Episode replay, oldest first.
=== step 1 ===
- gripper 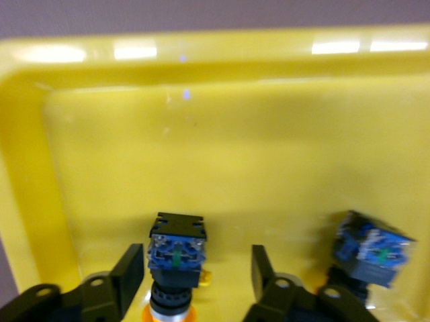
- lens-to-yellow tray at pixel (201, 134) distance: 17.4 cm.
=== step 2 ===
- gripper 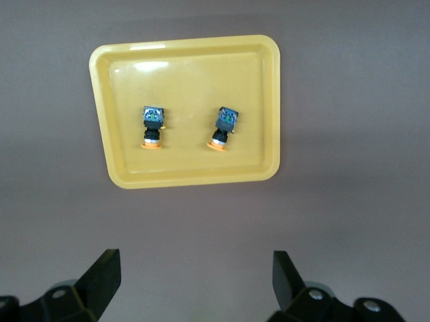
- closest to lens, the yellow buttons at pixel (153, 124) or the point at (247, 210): The yellow buttons at pixel (153, 124).
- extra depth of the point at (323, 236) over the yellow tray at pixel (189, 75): 9.4 cm.
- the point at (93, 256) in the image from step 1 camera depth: 19.2 cm.
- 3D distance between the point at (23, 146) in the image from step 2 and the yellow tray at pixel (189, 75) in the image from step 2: 36.2 cm.
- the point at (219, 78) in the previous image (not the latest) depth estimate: 16.1 cm.
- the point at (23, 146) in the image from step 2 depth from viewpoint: 51.6 cm.
